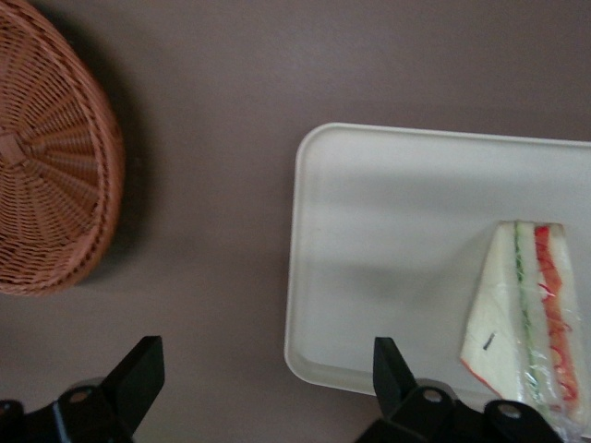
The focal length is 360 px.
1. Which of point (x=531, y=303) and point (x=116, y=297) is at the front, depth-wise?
The closer one is point (x=531, y=303).
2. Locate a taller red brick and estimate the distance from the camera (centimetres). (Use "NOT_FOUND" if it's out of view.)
NOT_FOUND
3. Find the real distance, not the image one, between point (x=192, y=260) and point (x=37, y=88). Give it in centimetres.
Approximately 21.9 cm.
